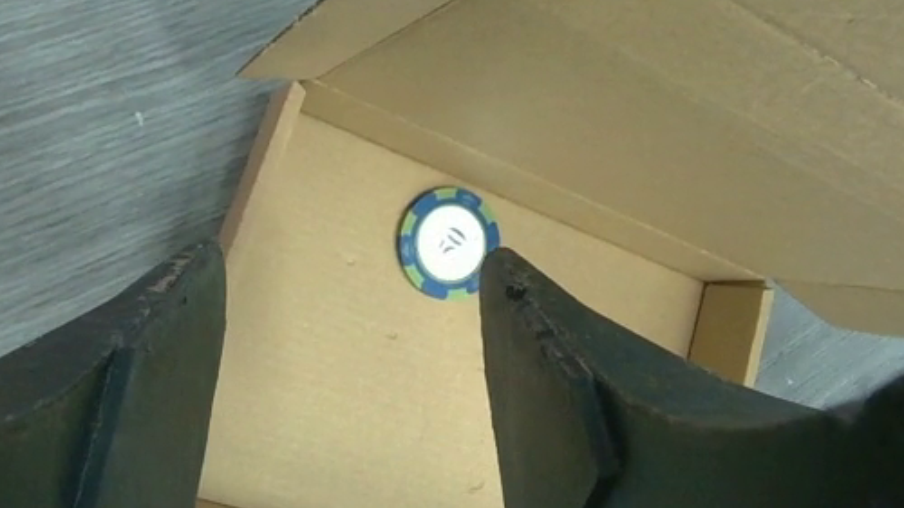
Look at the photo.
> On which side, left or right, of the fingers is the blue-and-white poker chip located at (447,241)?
right
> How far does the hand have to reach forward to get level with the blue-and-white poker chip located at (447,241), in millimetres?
74 mm
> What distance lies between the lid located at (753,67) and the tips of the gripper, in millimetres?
80 mm
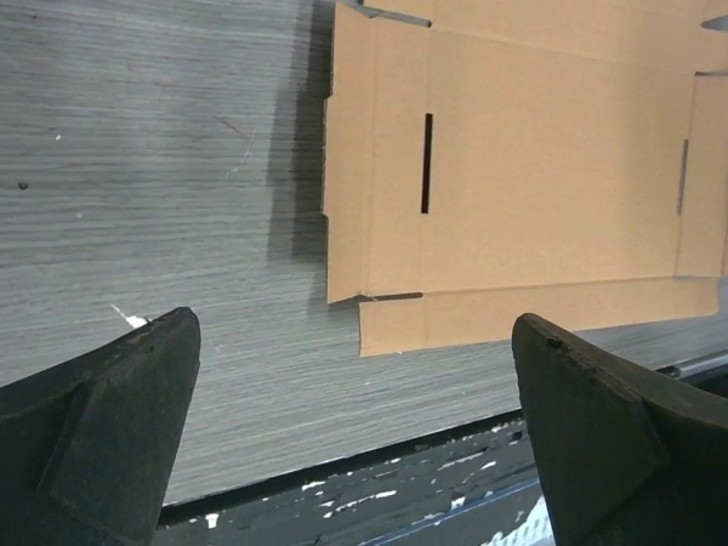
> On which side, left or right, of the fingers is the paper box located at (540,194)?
right
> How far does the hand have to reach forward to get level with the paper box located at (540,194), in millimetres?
142 mm
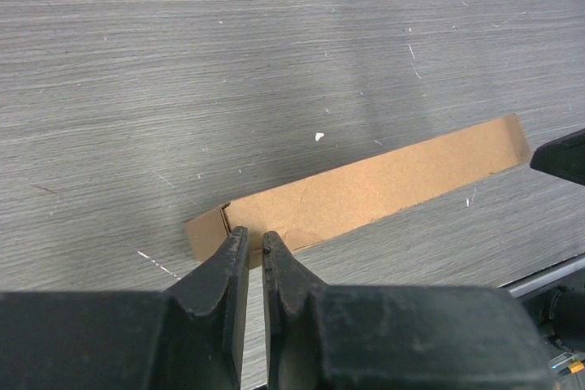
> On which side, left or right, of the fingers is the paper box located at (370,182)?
right
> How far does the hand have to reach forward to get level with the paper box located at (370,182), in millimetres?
35 mm
